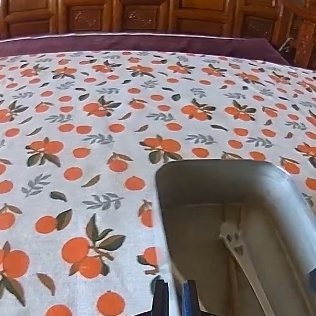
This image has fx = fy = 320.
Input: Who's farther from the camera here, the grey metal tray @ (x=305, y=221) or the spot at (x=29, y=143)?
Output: That's the spot at (x=29, y=143).
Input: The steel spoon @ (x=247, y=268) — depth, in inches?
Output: Somewhere near 9.8 in.
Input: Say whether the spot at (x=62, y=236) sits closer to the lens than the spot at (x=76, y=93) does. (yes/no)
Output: Yes.
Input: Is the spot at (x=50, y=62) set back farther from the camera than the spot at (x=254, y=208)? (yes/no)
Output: Yes.
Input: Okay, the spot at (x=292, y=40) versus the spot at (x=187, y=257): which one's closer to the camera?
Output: The spot at (x=187, y=257), by the look of it.
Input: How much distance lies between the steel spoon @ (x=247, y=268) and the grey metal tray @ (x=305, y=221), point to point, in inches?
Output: Roughly 2.5 in in a straight line.
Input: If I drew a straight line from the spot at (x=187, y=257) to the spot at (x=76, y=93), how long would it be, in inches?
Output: Around 13.2 in.
